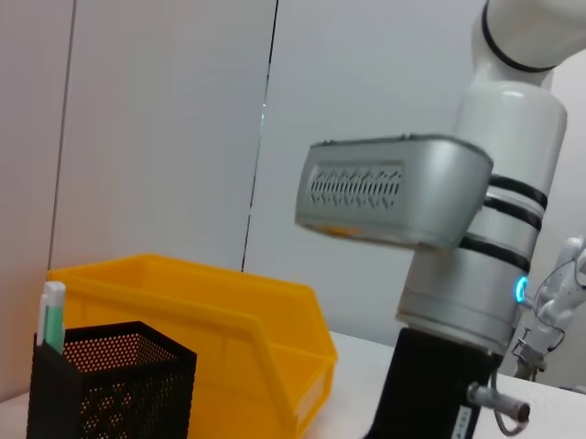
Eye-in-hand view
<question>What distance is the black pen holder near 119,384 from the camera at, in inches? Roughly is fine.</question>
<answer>12</answer>
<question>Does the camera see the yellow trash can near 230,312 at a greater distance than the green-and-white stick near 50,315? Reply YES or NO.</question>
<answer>YES</answer>
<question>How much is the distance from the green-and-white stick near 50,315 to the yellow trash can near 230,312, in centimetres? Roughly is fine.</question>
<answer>12</answer>
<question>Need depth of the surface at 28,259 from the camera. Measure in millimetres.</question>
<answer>478</answer>
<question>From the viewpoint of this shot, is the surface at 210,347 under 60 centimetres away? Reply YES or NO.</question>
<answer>YES</answer>
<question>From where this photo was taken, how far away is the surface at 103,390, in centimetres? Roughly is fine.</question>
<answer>30</answer>
